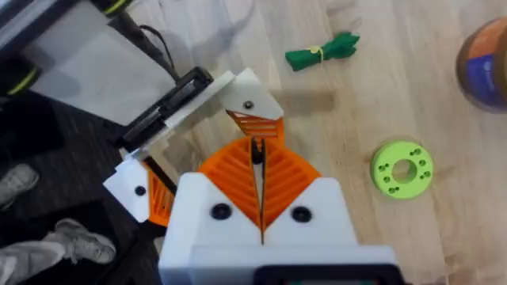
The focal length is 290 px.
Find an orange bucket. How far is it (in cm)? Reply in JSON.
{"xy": [485, 63], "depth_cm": 36.6}
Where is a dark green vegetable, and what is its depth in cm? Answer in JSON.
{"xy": [321, 49], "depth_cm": 40.2}
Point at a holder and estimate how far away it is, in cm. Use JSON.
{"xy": [405, 189], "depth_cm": 43.5}
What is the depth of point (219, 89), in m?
0.243
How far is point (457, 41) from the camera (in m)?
0.423
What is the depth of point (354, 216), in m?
0.463
